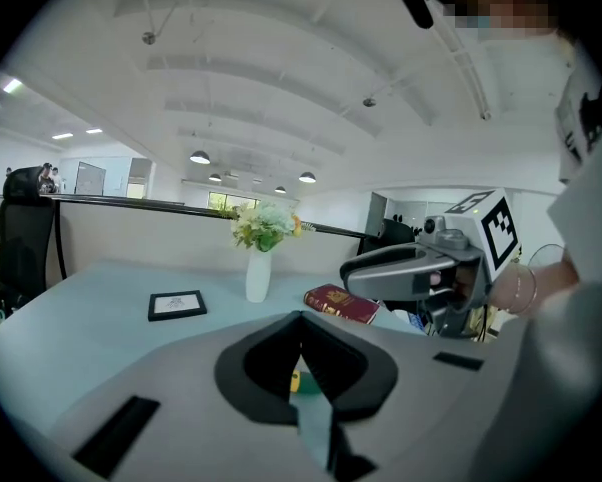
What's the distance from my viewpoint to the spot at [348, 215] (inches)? 175.7 inches
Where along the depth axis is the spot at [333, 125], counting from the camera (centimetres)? 316.9 centimetres
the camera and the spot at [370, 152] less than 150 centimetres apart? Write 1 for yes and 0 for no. 0
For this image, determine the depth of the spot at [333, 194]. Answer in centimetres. 490.3 centimetres
